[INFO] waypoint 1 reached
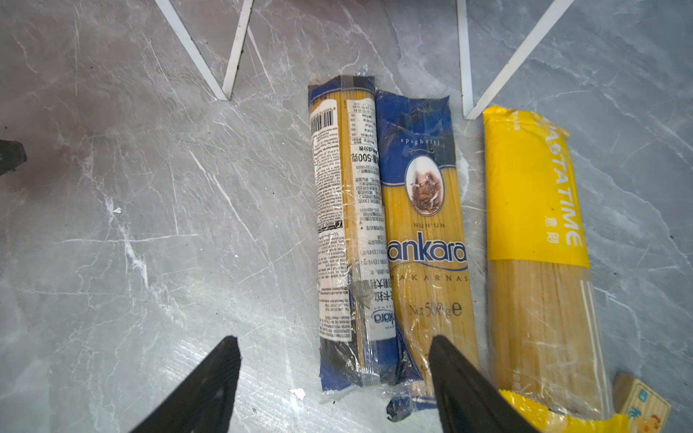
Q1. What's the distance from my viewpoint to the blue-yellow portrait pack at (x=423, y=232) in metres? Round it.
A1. 0.21m

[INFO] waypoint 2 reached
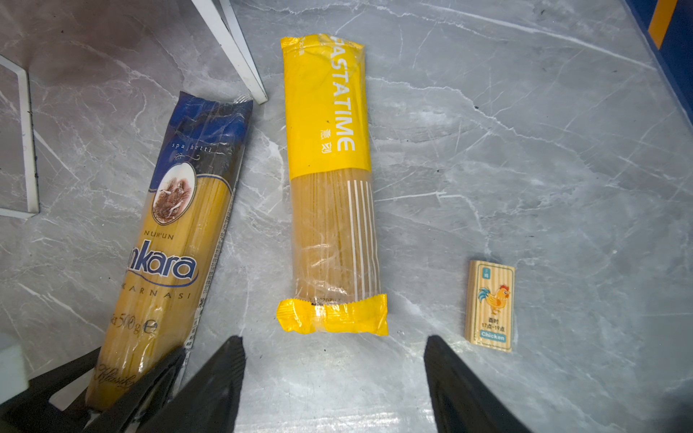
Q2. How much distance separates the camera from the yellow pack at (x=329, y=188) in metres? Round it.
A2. 0.20m

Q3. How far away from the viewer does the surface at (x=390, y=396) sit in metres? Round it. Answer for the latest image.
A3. 0.20m

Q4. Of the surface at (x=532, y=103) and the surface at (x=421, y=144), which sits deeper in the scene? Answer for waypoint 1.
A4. the surface at (x=532, y=103)

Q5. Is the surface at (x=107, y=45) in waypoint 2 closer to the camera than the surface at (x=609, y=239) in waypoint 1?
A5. no

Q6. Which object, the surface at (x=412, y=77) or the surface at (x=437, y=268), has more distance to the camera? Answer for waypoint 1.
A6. the surface at (x=412, y=77)

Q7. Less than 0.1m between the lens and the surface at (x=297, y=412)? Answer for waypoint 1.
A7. no

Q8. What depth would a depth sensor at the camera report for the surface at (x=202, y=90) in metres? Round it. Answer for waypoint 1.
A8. 0.29m

